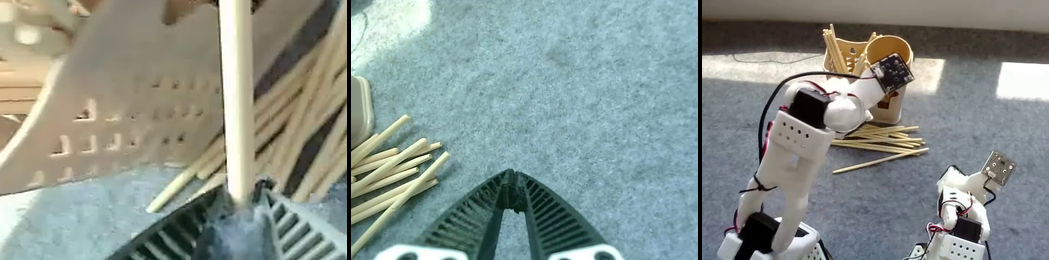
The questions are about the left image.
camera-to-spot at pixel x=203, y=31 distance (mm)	208
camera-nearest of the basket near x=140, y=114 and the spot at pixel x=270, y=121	basket near x=140, y=114
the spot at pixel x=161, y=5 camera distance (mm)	175
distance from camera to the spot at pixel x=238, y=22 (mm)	114
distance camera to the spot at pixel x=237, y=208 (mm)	128
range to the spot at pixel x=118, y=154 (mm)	230
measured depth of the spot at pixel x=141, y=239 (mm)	114
